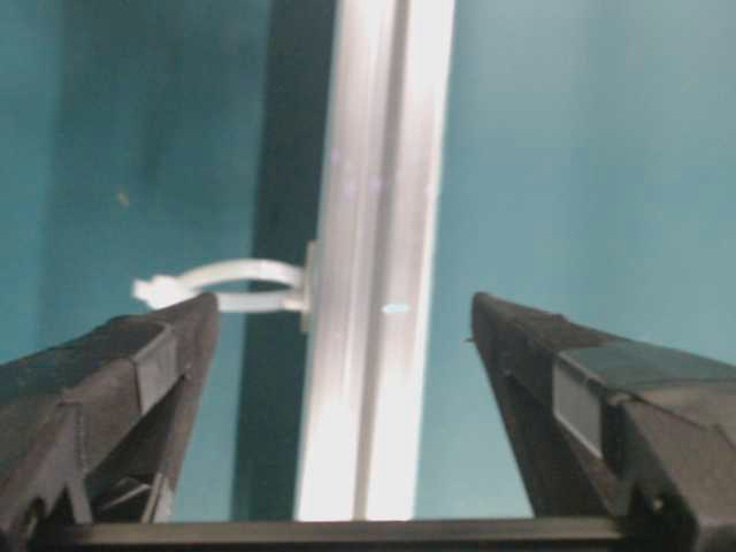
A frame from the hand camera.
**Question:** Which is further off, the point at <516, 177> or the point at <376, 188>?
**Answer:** point at <516, 177>

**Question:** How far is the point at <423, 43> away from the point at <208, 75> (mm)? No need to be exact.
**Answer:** 83

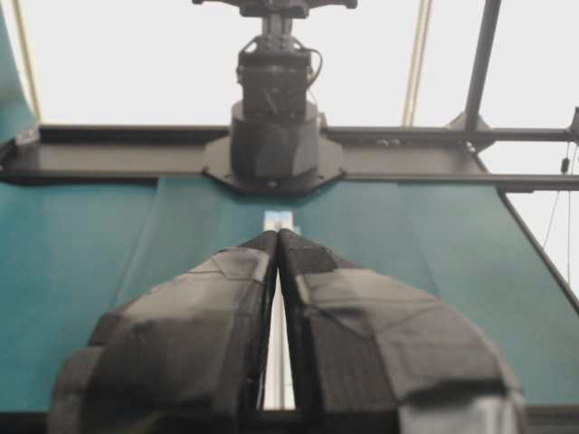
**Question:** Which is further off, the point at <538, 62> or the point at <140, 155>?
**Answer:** point at <538, 62>

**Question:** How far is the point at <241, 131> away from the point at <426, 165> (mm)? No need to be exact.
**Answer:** 295

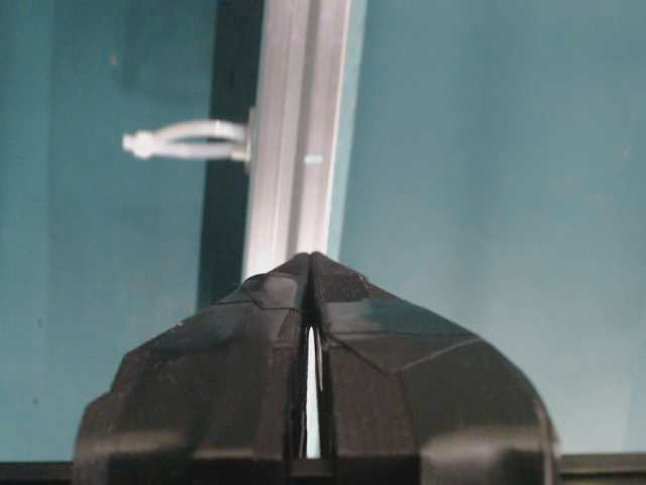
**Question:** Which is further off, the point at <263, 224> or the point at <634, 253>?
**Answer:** point at <634, 253>

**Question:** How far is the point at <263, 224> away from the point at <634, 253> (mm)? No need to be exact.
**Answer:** 173

